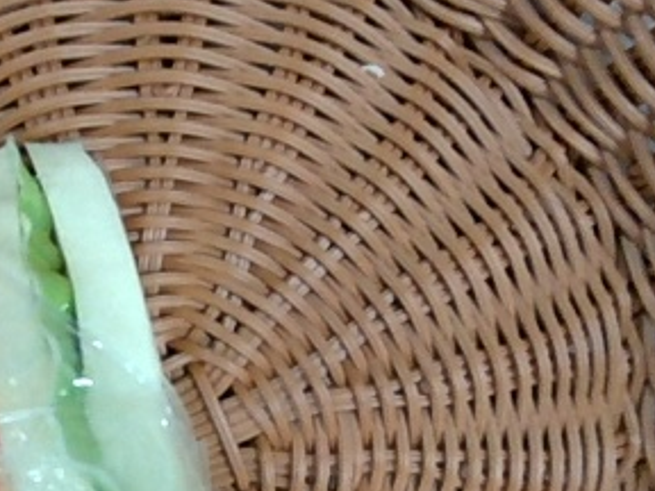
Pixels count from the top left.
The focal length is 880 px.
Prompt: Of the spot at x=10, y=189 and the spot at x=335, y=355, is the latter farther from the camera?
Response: Yes.

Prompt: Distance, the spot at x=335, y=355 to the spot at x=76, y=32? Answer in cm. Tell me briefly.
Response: Roughly 8.6 cm in a straight line.

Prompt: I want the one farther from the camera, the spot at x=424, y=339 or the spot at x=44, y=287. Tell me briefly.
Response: Farther: the spot at x=424, y=339

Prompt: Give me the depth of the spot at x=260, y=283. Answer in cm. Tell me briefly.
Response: That's 19.0 cm.

